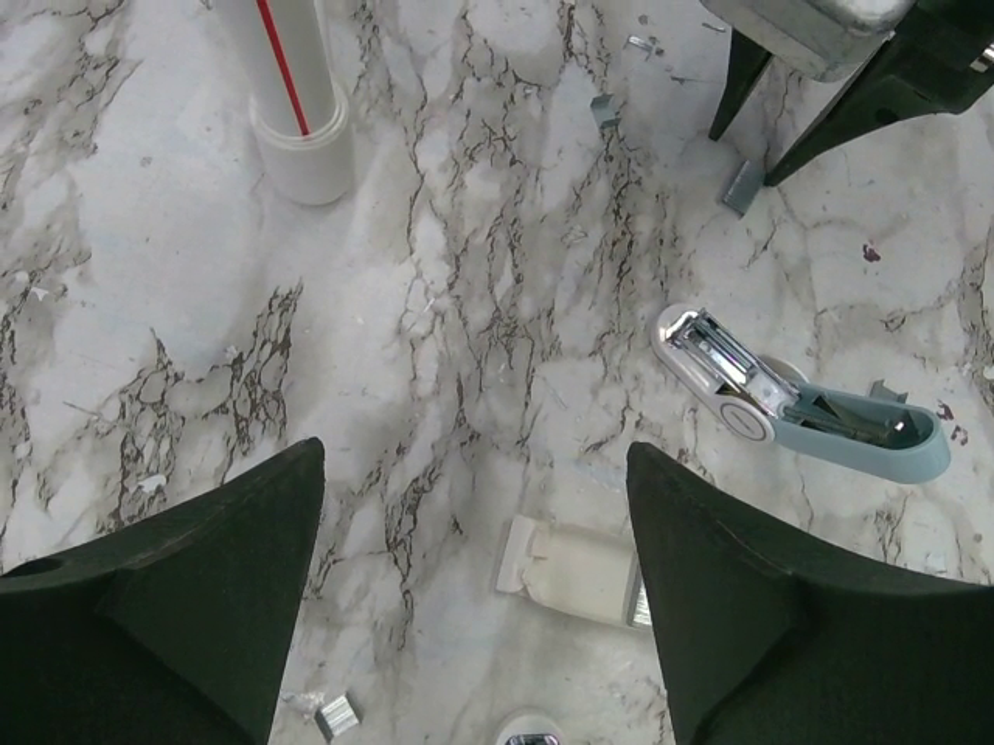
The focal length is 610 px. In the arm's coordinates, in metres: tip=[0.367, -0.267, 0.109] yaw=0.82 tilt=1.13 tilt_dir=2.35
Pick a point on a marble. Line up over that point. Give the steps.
Marble: at (443, 325)
Spot straight below the gripper: (461, 488)
Gap right in the image ≈ -0.008 m
Gap up in the image ≈ 0.066 m
Image right, in the arm's axes = (cos(yaw), sin(yaw)) = (cos(0.82), sin(0.82)) = (0.682, 0.731)
Image up, in the arm's axes = (-sin(yaw), cos(yaw)) = (-0.731, 0.682)
Move = gap right · image right + gap up · image up = -0.008 · (0.682, 0.731) + 0.066 · (-0.731, 0.682) = (-0.054, 0.039) m
New position = tip + move = (0.367, -0.267) + (-0.054, 0.039) = (0.313, -0.228) m
Length of the move = √((-0.054)² + 0.039²) = 0.067 m
Lined up before moving (within 0.02 m)? 0.067 ≥ 0.02, so no
